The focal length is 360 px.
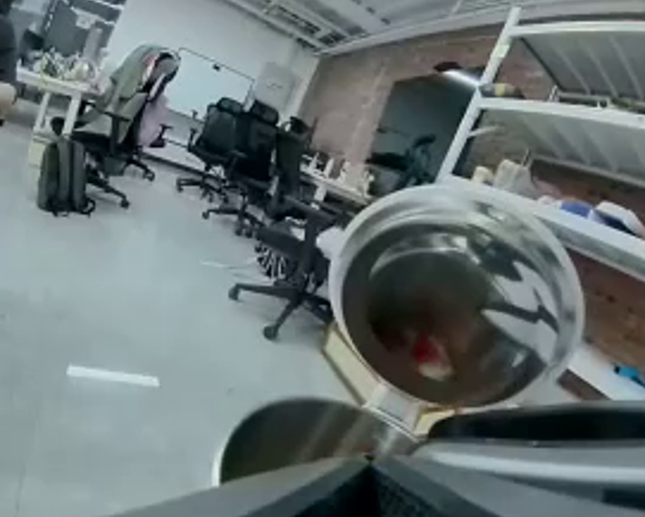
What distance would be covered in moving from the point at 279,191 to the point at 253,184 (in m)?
0.462

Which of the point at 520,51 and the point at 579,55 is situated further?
the point at 520,51

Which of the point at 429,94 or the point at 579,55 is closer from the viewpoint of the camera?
the point at 579,55

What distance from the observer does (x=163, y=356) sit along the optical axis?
4.096ft

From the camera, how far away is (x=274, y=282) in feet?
7.294

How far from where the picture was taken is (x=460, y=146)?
165.4 cm

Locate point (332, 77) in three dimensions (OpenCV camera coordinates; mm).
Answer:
(94, -2591, 4894)

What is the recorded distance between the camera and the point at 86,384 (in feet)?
3.158

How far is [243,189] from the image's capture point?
3294 millimetres

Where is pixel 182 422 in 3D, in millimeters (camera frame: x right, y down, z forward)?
(-430, 482, 989)

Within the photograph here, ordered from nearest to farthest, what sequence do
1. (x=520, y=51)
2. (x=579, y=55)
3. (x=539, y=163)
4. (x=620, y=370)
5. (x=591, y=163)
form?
1. (x=620, y=370)
2. (x=579, y=55)
3. (x=591, y=163)
4. (x=539, y=163)
5. (x=520, y=51)

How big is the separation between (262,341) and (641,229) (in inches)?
62.98

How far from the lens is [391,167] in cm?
246.8

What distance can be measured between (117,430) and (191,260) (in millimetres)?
1457

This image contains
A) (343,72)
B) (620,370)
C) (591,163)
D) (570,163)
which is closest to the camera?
(620,370)

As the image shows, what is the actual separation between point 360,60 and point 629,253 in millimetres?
4244

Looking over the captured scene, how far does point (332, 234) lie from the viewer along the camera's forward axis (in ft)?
5.373

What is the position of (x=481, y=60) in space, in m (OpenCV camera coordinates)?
(1.219, -1.600, 2.503)

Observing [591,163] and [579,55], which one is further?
[591,163]

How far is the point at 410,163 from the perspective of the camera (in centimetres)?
164.1

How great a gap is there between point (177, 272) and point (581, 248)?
213.1cm

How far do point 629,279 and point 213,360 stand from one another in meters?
1.897

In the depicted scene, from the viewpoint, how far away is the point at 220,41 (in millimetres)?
4214
